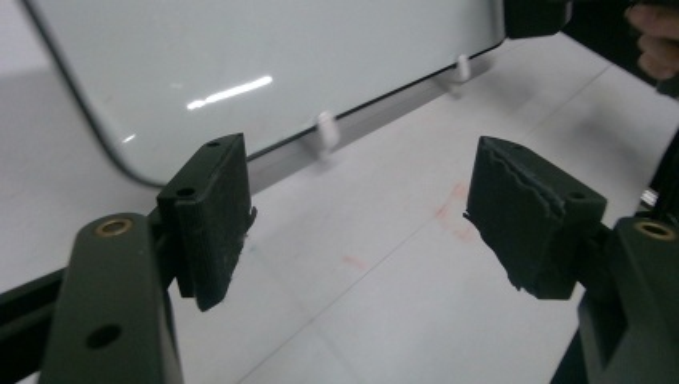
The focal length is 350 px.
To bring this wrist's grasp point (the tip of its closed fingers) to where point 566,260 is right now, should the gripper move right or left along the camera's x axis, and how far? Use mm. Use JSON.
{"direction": "right", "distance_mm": 49}

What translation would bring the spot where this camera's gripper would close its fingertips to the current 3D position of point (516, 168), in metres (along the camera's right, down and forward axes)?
(0.042, -0.002, -0.017)

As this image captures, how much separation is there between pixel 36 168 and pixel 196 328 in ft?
0.413

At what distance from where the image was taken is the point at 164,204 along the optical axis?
0.250 feet

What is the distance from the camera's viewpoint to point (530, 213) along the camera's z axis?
8.5 centimetres

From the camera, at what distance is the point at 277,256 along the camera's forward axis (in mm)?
193

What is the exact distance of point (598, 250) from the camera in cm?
7.5

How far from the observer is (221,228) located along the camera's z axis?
0.286ft

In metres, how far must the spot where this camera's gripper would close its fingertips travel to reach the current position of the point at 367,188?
0.131

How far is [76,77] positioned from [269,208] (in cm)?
11.0

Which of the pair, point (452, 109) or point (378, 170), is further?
point (452, 109)

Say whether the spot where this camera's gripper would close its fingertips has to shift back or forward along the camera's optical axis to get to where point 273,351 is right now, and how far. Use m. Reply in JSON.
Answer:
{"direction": "forward", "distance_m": 0.056}

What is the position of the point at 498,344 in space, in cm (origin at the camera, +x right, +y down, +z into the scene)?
(9.0, 8.6, 19.5)

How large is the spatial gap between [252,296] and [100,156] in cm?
12.3

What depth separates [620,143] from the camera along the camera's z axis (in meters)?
0.366

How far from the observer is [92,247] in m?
0.068

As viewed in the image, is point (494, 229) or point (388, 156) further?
point (388, 156)

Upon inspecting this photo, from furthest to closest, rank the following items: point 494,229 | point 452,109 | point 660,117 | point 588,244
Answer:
point 660,117, point 452,109, point 494,229, point 588,244

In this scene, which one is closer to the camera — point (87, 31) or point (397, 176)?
point (87, 31)

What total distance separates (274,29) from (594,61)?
1.627ft

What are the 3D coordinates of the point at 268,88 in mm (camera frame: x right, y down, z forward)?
(-40, -58, 194)

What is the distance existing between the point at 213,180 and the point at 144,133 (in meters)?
0.097

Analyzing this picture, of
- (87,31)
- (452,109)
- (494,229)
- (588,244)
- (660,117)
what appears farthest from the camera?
(660,117)

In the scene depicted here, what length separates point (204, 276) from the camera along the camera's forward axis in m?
0.082

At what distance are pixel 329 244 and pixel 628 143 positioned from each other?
366 mm

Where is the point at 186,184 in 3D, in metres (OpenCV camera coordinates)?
(-0.036, -0.002, 0.081)

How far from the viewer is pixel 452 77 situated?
323 mm
